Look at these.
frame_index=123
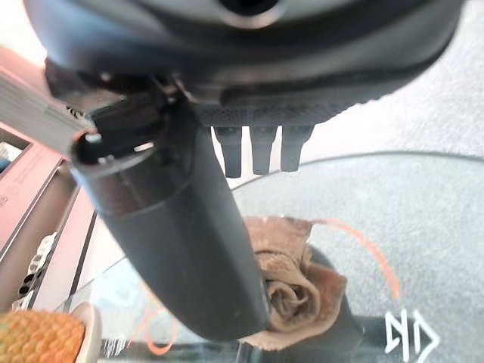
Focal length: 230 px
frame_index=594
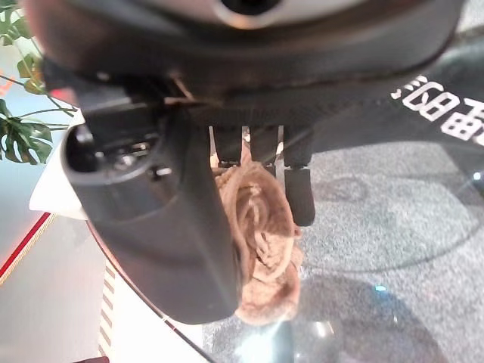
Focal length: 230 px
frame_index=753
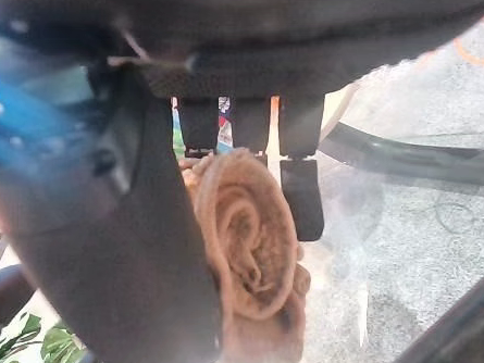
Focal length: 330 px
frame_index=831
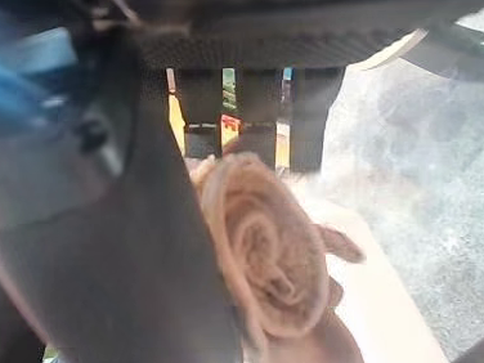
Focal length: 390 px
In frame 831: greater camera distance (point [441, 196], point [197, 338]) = point [441, 196]
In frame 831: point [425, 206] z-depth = 71 cm
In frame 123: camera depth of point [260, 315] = 9 cm
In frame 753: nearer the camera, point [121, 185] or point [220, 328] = point [121, 185]
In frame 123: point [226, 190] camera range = 7 cm
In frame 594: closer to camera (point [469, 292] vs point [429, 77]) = point [429, 77]
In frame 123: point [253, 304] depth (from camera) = 8 cm
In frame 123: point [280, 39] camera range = 5 cm
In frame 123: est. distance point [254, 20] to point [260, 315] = 9 cm
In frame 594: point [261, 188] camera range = 10 cm
